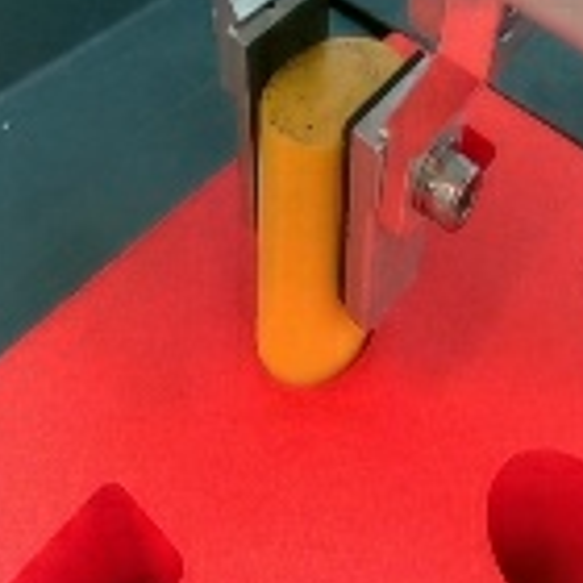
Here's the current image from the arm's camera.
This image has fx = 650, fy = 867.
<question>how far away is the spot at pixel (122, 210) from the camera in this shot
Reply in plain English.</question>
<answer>From the lens, the spot at pixel (122, 210) is about 25.2 cm away.</answer>
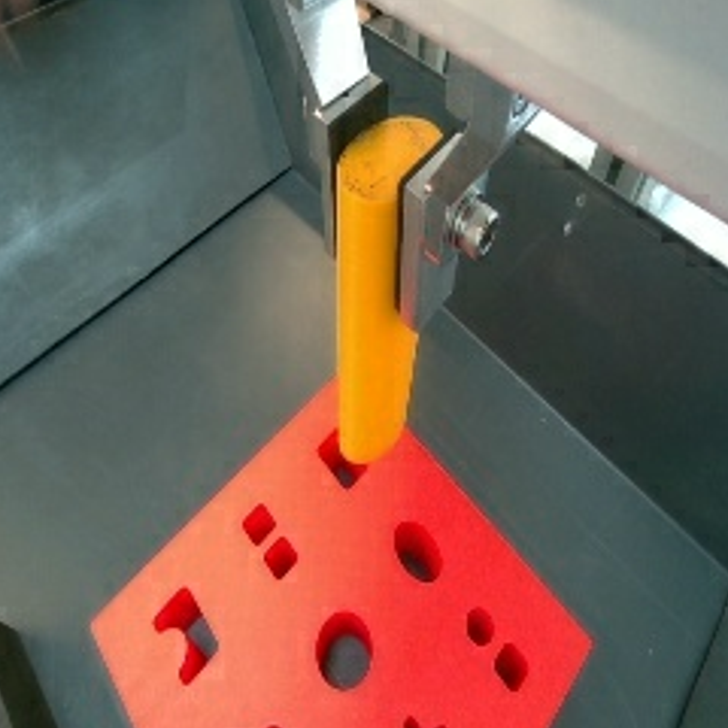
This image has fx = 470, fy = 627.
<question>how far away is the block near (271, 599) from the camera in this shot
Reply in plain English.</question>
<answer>From the lens, the block near (271, 599) is about 30.8 cm away.</answer>
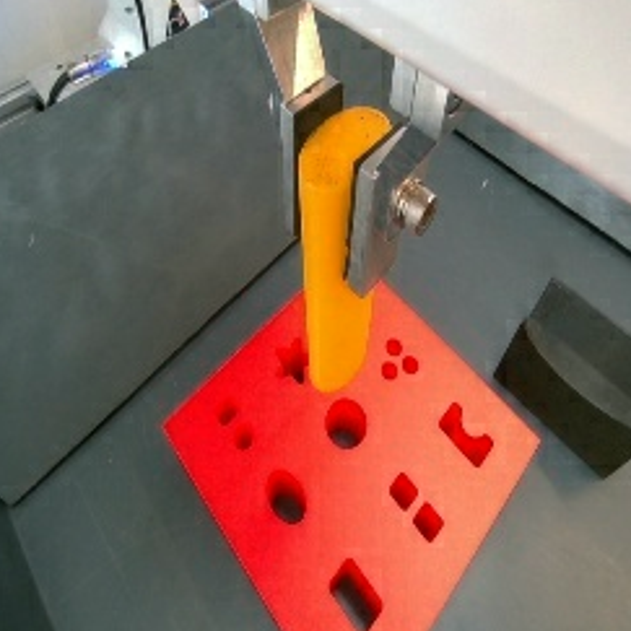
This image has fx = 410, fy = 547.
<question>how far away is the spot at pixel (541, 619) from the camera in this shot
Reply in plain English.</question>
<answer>From the lens, the spot at pixel (541, 619) is about 32.5 cm away.</answer>
